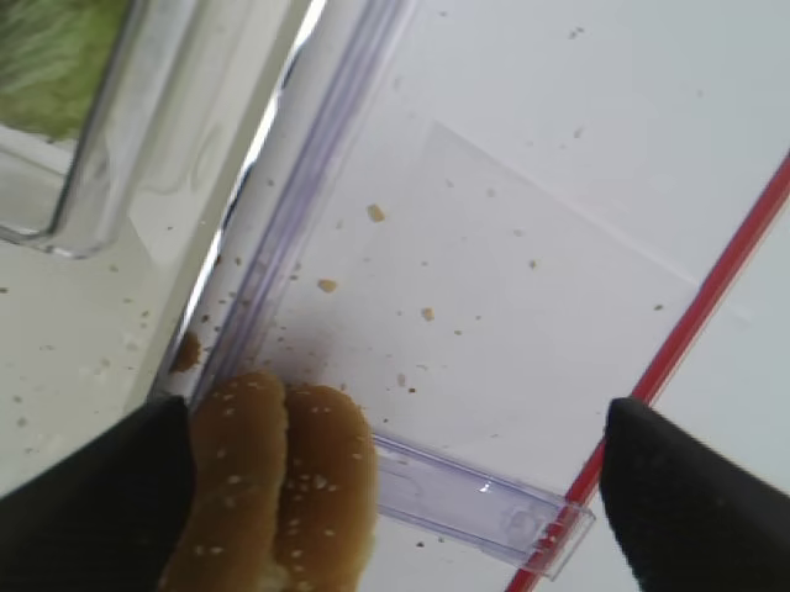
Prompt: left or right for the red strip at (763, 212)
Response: right

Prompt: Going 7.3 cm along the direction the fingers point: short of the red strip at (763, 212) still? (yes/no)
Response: yes

